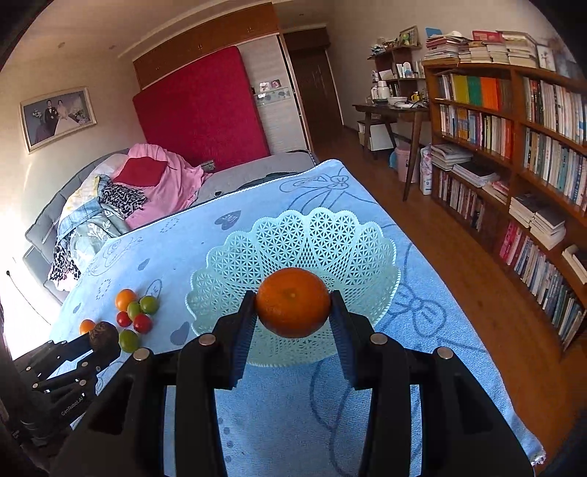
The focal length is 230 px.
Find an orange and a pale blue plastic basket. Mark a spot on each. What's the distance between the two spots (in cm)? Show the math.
Orange: at (292, 302), depth ≈ 10.6 cm
Pale blue plastic basket: at (351, 255), depth ≈ 26.2 cm
Difference in the image plane ≈ 7.2 cm
Depth difference = 26.2 - 10.6 = 15.6 cm
Distance = √(difference in the image plane² + depth difference²) = √(7.2² + 15.6²) = 17.2 cm
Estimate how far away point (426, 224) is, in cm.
138.1
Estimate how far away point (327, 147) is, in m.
3.462
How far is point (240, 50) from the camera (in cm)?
234.0
